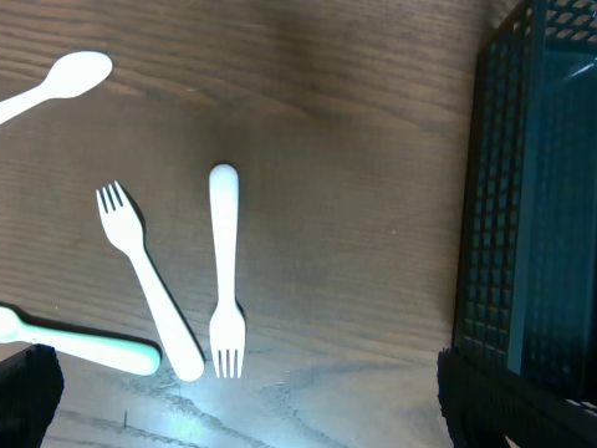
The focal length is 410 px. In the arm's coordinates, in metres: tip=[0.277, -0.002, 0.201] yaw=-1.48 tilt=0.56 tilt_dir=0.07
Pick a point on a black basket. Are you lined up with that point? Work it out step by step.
Black basket: pixel (545, 305)
Going straight down, the gripper lands at: (236, 299)
Gap right in the image ≈ 0.235 m
Gap up in the image ≈ -0.002 m
Image right, in the arm's axes = (cos(yaw), sin(yaw)) = (cos(-1.48), sin(-1.48)) = (0.091, -0.996)
Image up, in the arm's axes = (-sin(yaw), cos(yaw)) = (0.996, 0.091)
Move = gap right × image right + gap up × image up = 0.235 × (0.091, -0.996) + (-0.002) × (0.996, 0.091) = (0.019, -0.234) m
New position = tip + move = (0.277, -0.002) + (0.019, -0.234) = (0.296, -0.236) m
Length of the move = √(0.019² + (-0.234)²) = 0.235 m
Lined up (within 0.02 m)? 0.235 ≥ 0.02, so no
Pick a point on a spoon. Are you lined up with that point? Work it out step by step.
Spoon: pixel (81, 69)
Going straight down, the gripper lands at: (236, 299)
Gap right in the image ≈ -0.125 m
Gap up in the image ≈ 0.177 m
Image right, in the arm's axes = (cos(yaw), sin(yaw)) = (cos(-1.48), sin(-1.48)) = (0.091, -0.996)
Image up, in the arm's axes = (-sin(yaw), cos(yaw)) = (0.996, 0.091)
Move = gap right × image right + gap up × image up = -0.125 × (0.091, -0.996) + 0.177 × (0.996, 0.091) = (0.165, 0.141) m
New position = tip + move = (0.277, -0.002) + (0.165, 0.141) = (0.442, 0.139) m
Length of the move = √(0.165² + 0.141²) = 0.217 m
Lined up (within 0.02 m)? 0.217 ≥ 0.02, so no
